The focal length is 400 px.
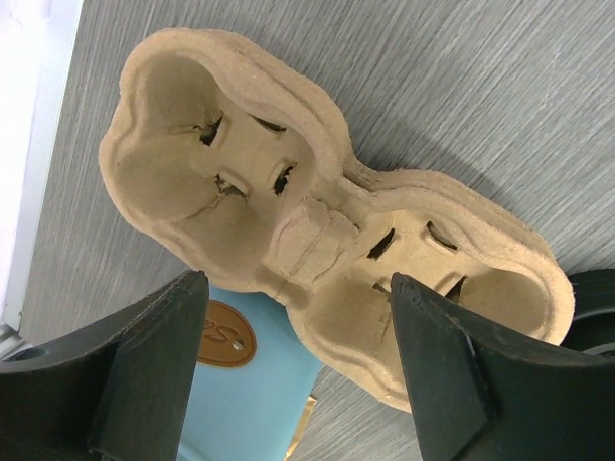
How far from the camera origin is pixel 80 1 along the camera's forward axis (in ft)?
0.749

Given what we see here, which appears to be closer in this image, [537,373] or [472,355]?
[537,373]

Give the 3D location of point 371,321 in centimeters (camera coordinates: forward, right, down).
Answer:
(20.3, 3.3, 4.7)

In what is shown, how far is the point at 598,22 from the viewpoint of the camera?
15.8cm

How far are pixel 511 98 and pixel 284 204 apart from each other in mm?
115

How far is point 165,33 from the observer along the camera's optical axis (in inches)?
5.94

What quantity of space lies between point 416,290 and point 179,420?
7.9cm

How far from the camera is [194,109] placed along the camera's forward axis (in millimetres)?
191

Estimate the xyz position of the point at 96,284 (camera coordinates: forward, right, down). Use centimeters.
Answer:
(34.2, -18.4, 4.7)

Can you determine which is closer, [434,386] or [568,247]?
[434,386]

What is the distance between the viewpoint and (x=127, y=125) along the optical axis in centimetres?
17.3

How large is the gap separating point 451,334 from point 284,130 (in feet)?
0.424

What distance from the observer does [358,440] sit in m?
0.321

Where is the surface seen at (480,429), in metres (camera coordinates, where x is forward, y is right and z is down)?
(0.074, 0.033, 0.038)

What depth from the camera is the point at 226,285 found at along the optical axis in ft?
0.631

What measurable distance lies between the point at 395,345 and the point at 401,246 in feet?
0.166

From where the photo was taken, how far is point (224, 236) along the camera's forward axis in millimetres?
202

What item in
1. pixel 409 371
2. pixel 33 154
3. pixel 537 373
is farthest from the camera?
pixel 33 154

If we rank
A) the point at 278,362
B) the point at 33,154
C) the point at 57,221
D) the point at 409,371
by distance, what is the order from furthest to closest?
the point at 57,221 > the point at 33,154 > the point at 278,362 > the point at 409,371

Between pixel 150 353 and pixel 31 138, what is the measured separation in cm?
28.0

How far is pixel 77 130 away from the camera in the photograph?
27.2 centimetres

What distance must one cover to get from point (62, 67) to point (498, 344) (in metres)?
0.294

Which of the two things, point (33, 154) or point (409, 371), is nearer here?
point (409, 371)
